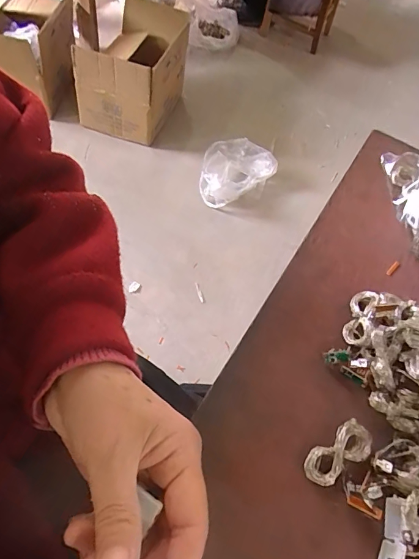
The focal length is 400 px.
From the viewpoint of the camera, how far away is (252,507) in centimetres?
28.7

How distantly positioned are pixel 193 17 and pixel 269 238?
3.772 feet

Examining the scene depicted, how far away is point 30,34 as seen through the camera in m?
1.352

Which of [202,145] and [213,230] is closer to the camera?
[213,230]

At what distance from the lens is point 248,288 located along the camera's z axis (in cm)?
123.0

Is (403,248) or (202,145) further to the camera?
(202,145)

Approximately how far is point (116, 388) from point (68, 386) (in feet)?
0.092

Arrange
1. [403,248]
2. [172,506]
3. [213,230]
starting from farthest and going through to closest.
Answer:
[213,230] > [403,248] > [172,506]

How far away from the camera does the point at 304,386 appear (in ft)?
1.075

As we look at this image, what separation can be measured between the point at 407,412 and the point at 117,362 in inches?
8.95

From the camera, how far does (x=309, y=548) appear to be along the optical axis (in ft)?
0.898

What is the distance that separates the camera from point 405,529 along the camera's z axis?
0.265m

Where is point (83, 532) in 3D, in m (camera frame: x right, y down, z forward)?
(-0.059, 0.118, 0.190)

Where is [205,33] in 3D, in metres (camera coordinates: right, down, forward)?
(-0.020, -1.166, 1.907)

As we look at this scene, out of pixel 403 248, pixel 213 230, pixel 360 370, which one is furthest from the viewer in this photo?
pixel 213 230

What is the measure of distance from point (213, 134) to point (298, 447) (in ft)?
4.777

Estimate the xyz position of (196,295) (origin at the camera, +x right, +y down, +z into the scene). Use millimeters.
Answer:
(-40, 48, 1195)

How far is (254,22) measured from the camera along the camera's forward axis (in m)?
2.068

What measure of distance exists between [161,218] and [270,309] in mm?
1028

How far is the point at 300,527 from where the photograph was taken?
0.280 meters

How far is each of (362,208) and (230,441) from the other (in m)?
0.298

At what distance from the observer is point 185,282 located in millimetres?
1219

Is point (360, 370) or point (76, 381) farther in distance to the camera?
point (360, 370)
